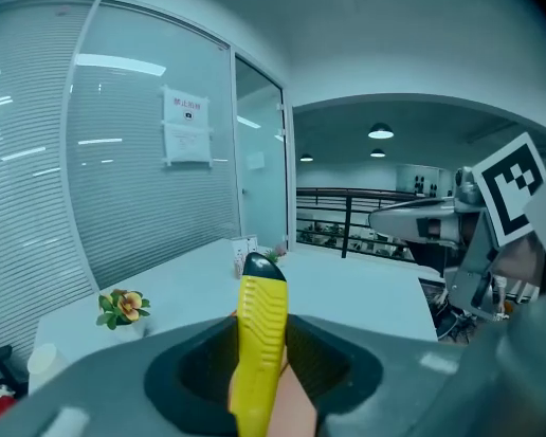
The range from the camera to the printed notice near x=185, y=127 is 0.8 m.
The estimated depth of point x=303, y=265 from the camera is 0.6 m.
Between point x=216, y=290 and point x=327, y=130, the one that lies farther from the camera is point x=327, y=130.
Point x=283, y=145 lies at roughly 1.9 m from the camera.
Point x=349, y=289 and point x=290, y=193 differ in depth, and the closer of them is point x=349, y=289.
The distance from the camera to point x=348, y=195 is 1.9 m.
